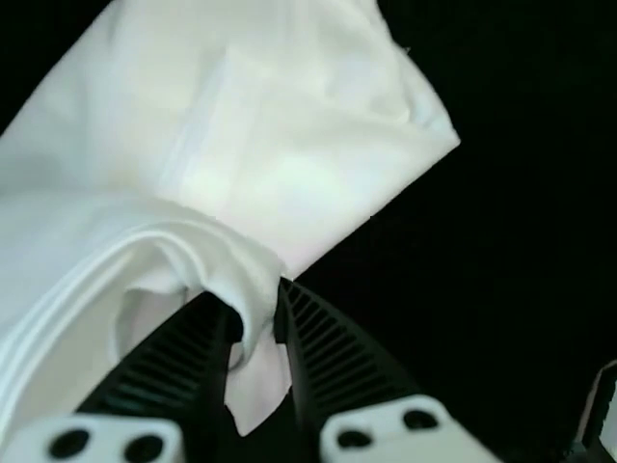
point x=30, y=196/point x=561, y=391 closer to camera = Point x=30, y=196.
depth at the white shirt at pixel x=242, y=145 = 16.4 cm.
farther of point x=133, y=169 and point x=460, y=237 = Point x=460, y=237.
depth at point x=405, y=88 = 16.7 cm.
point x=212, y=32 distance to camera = 16.0 cm.
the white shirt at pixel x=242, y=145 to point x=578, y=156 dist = 13.3 cm.
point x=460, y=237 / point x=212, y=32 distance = 12.7 cm.
